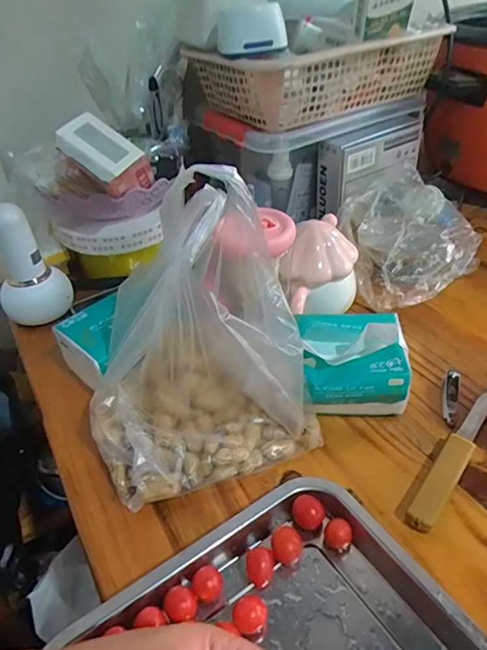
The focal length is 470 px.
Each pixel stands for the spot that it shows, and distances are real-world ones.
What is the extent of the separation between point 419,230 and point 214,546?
0.447 metres

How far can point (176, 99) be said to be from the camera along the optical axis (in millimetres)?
670

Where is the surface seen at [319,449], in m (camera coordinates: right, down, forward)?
(0.069, 0.114, 0.429)

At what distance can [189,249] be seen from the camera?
0.334 m

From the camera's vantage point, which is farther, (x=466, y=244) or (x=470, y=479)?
(x=466, y=244)

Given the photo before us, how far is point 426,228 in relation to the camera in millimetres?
597

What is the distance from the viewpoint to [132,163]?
51.8 cm

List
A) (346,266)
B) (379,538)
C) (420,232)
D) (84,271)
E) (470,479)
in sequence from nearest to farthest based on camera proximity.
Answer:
(379,538)
(470,479)
(346,266)
(420,232)
(84,271)

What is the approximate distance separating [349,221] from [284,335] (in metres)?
0.298

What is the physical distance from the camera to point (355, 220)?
616mm

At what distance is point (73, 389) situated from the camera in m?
0.520

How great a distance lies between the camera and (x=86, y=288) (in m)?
0.665

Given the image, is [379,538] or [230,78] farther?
[230,78]

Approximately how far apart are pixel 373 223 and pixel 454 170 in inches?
10.46

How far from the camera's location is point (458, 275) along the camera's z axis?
2.008ft

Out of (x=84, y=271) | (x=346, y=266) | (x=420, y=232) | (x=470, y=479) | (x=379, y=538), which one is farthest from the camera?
(x=84, y=271)

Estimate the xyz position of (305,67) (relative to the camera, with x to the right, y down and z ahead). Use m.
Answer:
(0.071, -0.295, 0.537)

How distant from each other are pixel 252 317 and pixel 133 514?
0.637 ft

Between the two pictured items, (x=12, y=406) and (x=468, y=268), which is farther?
(x=12, y=406)

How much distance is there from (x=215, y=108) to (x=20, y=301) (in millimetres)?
376

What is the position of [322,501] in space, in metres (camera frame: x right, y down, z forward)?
(0.063, 0.141, 0.375)

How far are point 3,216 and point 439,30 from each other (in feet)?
1.931

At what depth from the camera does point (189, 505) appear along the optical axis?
1.312ft
